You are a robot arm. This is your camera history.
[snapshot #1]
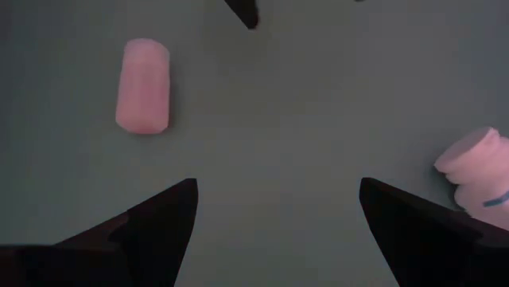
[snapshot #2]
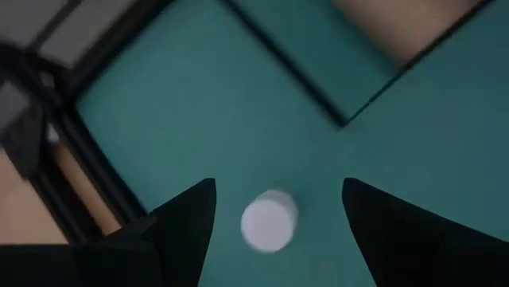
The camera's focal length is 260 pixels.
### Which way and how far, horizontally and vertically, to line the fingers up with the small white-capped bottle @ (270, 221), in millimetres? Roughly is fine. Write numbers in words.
three millimetres left and thirty-four millimetres down

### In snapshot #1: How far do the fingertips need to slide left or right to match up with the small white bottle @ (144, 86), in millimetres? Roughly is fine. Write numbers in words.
eighty-four millimetres left

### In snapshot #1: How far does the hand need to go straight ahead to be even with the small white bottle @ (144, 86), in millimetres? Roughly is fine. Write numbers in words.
seventy-four millimetres

